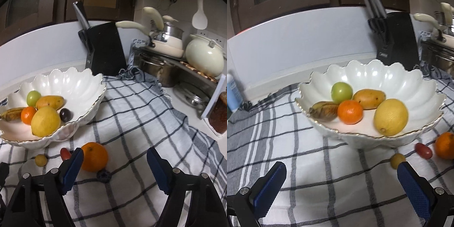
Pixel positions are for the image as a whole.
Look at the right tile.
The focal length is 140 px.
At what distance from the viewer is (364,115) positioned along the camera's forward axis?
0.260 metres

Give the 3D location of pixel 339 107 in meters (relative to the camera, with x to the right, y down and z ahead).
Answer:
(-0.001, -0.010, 0.234)

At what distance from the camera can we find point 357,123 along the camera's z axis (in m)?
0.245

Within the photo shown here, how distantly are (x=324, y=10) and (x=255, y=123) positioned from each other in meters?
0.403

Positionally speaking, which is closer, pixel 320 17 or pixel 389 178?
pixel 389 178

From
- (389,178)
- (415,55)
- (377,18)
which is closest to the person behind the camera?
(389,178)

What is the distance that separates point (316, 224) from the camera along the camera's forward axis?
118 mm

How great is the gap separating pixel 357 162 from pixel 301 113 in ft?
0.591

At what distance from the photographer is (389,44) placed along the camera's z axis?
372mm

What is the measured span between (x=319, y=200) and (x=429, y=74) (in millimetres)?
505

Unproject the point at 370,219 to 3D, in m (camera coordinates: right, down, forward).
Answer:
(0.035, 0.123, 0.119)

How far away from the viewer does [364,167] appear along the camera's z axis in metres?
0.181

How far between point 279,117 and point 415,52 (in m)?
0.486

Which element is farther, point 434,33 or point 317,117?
point 434,33

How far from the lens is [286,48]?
1.262 ft

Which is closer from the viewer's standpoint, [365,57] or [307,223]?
[307,223]

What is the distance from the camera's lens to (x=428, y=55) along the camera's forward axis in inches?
17.02

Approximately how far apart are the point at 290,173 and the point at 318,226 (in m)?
0.094

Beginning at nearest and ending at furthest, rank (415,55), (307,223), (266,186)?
(266,186)
(307,223)
(415,55)

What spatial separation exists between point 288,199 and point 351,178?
0.095 metres

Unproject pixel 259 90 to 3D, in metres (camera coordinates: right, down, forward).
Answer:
(-0.288, -0.089, 0.413)

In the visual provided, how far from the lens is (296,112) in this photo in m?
0.309

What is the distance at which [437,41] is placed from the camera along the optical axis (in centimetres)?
36.2
